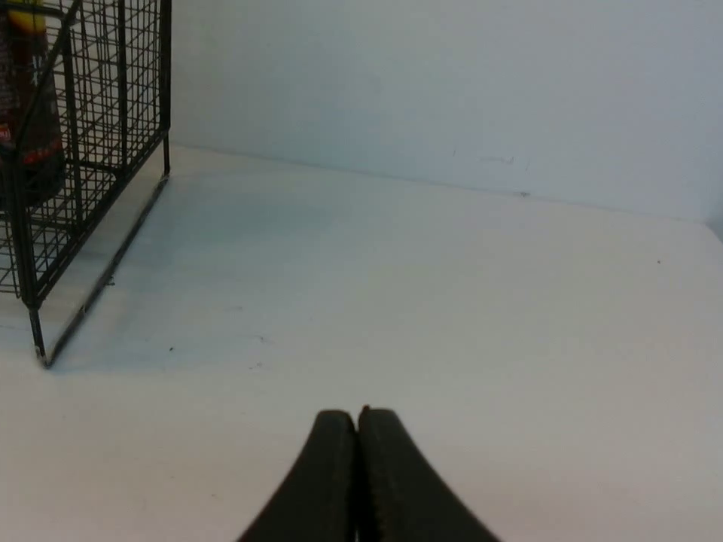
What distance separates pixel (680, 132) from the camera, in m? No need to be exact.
0.57m.
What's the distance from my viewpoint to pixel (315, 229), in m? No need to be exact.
0.51m.
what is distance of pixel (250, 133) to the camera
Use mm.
588mm.
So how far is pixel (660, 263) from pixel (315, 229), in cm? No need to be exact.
27cm.
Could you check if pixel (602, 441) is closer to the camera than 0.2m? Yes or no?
No.
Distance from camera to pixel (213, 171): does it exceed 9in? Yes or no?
Yes.
